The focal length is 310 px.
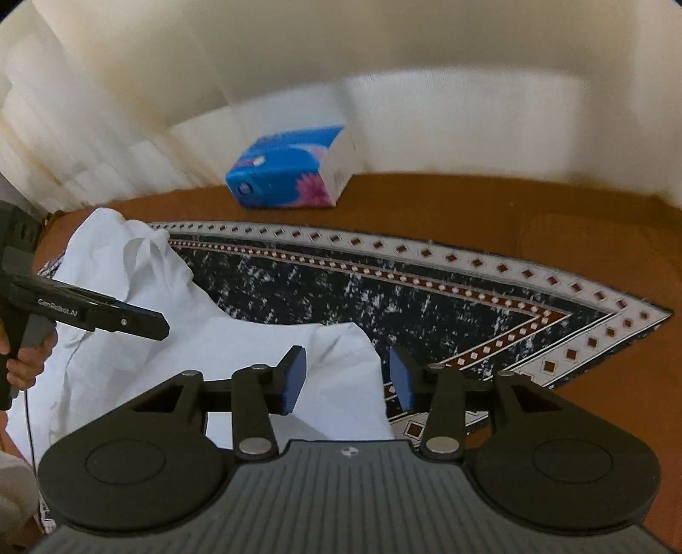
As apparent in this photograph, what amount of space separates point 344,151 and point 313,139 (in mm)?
39

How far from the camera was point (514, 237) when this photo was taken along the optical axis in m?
0.261

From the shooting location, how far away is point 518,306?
0.215m

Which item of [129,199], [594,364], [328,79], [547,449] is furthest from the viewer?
[129,199]

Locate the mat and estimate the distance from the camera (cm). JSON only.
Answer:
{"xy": [426, 298], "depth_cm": 24.4}

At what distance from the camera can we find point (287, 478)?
0.162 feet

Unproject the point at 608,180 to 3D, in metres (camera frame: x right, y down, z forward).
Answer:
(0.312, -0.116, 0.266)

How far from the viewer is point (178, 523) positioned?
0.035 m

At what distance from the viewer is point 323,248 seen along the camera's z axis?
30.7cm

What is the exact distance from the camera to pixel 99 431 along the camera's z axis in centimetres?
5.0

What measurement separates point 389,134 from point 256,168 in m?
0.156

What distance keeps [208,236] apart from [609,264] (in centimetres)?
44.5

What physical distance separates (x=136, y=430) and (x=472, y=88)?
352 mm

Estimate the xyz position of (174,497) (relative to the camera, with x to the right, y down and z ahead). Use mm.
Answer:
(-30, 39, 41)

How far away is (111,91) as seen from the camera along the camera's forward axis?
34.3cm

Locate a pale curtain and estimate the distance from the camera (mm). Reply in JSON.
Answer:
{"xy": [298, 64], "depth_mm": 288}

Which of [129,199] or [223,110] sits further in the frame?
[129,199]

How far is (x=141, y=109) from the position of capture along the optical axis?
375 mm

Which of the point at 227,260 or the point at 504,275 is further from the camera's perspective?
the point at 227,260
